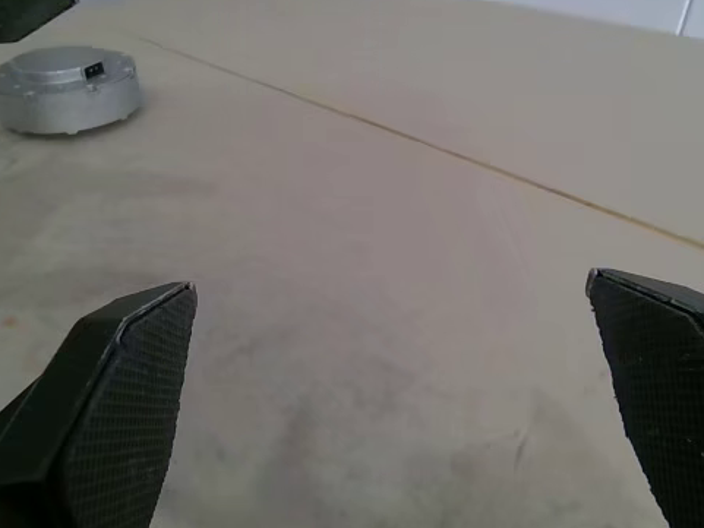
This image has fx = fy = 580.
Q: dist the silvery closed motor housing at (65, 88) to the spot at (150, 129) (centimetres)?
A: The distance is about 5.1 cm.
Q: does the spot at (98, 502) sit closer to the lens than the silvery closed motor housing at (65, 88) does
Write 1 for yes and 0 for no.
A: 1
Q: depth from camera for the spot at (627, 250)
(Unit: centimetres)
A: 23.7 cm from the camera.
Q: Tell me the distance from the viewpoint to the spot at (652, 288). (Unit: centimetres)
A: Estimated at 8.5 cm.
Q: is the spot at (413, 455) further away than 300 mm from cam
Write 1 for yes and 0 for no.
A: 0
